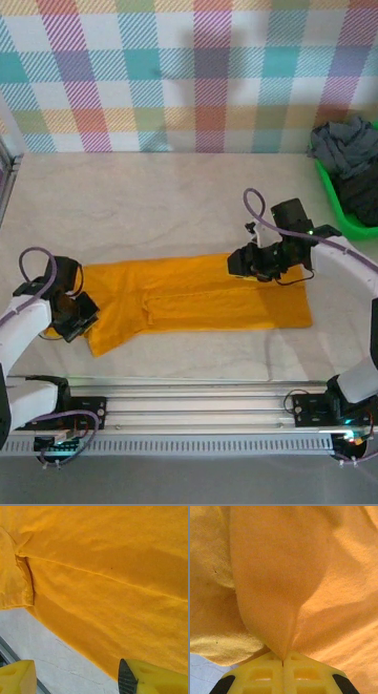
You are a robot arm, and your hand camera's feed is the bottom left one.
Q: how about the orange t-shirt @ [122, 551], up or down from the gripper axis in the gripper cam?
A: up
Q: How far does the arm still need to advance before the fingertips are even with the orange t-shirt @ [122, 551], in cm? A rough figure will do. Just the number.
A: 12
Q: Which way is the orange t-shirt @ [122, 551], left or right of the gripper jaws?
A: right
